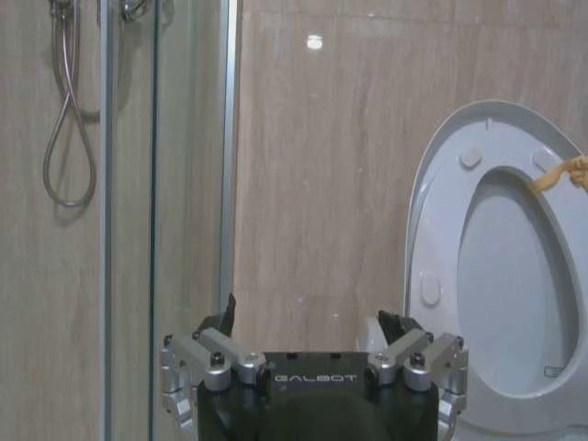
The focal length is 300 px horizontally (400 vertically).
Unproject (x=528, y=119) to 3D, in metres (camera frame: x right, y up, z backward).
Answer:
(0.454, 0.149, -0.567)

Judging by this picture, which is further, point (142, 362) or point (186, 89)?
point (186, 89)

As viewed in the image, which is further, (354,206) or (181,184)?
(354,206)

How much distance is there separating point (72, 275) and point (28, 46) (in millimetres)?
480

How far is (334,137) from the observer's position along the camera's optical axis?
80.0cm

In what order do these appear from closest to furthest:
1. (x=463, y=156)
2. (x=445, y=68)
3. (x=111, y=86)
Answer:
(x=111, y=86) < (x=463, y=156) < (x=445, y=68)

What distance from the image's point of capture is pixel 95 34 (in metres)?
0.80

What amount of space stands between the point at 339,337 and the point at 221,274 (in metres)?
0.34

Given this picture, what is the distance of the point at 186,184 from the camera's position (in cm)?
58.9

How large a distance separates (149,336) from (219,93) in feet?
1.57

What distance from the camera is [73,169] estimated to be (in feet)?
2.68

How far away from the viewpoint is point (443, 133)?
56.8 centimetres

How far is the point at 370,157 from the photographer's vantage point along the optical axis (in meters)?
0.80

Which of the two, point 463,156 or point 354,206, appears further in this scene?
point 354,206

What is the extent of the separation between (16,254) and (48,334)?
0.616 feet

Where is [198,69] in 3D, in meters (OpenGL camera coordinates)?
(-0.199, 0.240, -0.619)

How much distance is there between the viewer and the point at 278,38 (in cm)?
79.6

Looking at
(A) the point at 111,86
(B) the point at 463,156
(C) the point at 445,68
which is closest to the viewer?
(A) the point at 111,86

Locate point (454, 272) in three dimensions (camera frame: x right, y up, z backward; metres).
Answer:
(0.273, -0.063, -0.502)

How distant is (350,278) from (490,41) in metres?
0.59

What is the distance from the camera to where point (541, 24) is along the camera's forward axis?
2.504 ft

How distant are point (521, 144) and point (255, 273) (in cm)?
62.1

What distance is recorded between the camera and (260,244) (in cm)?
80.0
